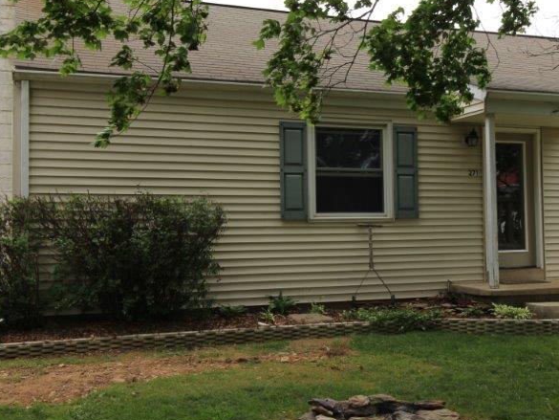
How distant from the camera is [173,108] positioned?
8.85m

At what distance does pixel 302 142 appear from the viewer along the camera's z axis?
9223mm

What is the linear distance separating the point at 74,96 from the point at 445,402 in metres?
6.10

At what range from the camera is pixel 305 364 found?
6.20 meters

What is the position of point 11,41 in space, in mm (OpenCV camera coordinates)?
(-1941, -1228, 4949)

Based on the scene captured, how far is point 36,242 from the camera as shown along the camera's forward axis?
7794mm

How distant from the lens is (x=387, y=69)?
5.97 meters

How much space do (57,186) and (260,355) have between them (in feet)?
11.6

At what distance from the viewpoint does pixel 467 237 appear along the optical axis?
388 inches

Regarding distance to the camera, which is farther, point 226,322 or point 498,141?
point 498,141

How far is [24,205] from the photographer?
25.1 ft

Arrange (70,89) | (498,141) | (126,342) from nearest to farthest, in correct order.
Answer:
(126,342), (70,89), (498,141)

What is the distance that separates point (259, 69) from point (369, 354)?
4724 mm

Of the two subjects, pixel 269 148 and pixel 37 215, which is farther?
pixel 269 148

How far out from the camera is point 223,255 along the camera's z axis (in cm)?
894

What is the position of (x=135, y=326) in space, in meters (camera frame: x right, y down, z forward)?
(-1.72, 1.40, 7.90)

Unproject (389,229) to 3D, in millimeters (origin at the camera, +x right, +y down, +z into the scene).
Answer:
(1651, 286, 9526)

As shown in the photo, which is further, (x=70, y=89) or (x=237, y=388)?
(x=70, y=89)

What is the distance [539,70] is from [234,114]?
5.86 meters

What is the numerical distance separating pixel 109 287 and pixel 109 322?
30.5 inches

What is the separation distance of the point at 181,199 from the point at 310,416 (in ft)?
15.1

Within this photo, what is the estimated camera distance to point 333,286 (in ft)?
30.5

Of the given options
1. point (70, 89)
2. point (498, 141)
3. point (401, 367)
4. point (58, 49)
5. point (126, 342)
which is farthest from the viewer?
point (498, 141)
